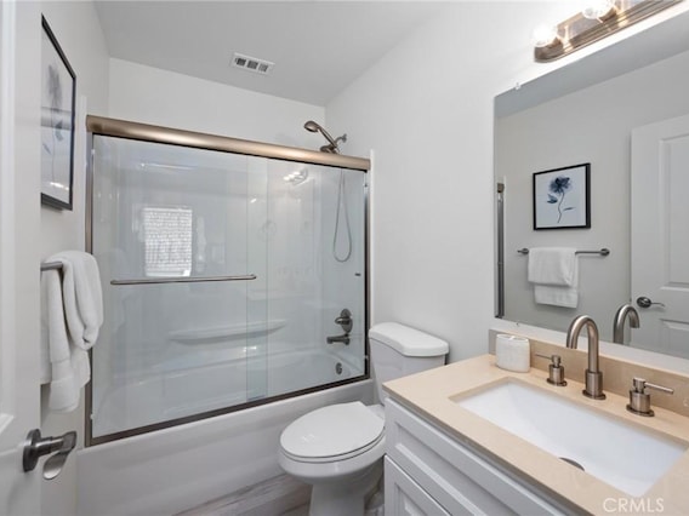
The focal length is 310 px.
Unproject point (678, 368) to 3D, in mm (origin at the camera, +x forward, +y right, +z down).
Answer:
(833, 897, 298)

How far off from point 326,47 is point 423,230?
121cm

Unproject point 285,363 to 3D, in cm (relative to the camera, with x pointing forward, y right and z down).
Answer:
(203, -39, 70)

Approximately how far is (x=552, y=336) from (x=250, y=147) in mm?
1674

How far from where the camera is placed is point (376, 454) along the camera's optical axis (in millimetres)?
1243

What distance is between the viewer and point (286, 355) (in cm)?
208

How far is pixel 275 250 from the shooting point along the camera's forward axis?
2086 mm

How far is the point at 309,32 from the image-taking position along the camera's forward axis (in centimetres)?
165

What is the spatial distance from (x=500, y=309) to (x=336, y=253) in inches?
47.7

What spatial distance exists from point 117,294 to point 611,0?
7.62 ft

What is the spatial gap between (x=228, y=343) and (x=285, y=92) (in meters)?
1.86

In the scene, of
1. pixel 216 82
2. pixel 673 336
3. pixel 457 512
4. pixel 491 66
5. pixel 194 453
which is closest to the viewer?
pixel 457 512

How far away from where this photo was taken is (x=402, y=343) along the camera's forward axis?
4.70ft

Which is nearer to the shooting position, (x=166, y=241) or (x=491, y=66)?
(x=491, y=66)

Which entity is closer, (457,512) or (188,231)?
(457,512)

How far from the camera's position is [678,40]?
0.83m

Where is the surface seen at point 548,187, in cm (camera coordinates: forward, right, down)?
(112, 74, -26)

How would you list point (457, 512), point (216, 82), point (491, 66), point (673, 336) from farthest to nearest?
1. point (216, 82)
2. point (491, 66)
3. point (673, 336)
4. point (457, 512)

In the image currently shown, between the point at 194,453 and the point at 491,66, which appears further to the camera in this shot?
the point at 194,453

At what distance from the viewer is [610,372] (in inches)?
36.1

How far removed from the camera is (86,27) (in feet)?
4.46

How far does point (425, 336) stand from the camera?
150 cm

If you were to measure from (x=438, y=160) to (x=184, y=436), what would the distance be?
1.82 m
